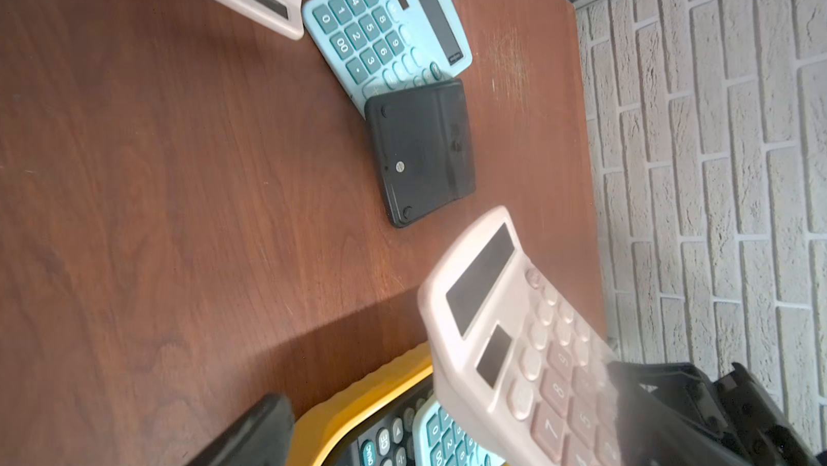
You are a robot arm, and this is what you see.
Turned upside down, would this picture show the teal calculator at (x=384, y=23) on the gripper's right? yes
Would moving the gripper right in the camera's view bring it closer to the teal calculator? no
